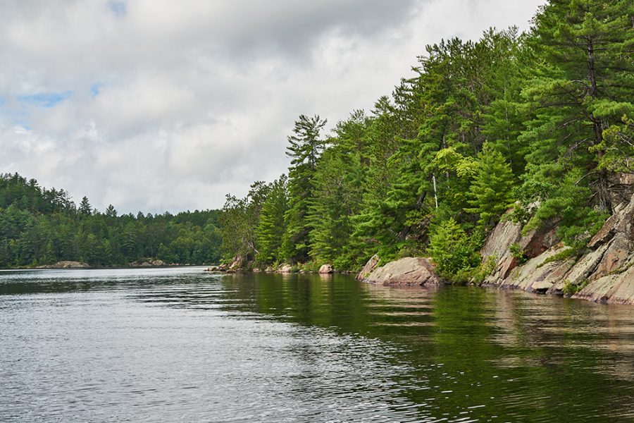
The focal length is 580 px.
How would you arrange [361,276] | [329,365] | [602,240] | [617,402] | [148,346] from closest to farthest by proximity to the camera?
[617,402] < [329,365] < [148,346] < [602,240] < [361,276]

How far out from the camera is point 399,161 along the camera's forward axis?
71000 millimetres

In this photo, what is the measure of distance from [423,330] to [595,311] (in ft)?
30.5

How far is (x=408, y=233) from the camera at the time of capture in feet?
231

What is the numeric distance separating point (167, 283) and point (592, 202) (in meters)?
51.1

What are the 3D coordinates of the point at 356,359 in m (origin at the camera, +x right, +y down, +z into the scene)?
(1.16, 4.36, 17.25)

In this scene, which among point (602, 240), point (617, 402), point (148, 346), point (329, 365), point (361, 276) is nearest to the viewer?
point (617, 402)

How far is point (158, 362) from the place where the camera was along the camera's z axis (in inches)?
695

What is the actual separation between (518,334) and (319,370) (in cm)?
845

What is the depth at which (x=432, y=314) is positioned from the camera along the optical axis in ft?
92.5

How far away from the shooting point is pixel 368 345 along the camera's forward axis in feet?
64.5

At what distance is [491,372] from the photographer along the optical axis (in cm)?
1460

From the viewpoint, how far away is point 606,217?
36562 mm

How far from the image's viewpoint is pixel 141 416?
1162cm

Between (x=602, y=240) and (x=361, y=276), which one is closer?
(x=602, y=240)

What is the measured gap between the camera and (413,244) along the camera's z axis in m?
66.7

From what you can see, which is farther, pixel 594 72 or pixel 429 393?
pixel 594 72

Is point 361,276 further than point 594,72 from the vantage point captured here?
Yes

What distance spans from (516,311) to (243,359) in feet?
49.8

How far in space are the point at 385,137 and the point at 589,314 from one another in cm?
5521

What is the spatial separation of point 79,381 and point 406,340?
418 inches

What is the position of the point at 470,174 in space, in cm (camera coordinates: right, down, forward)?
(1503, -363, 5722)

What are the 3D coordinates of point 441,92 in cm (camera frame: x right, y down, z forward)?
(1337, -1284, 6272)
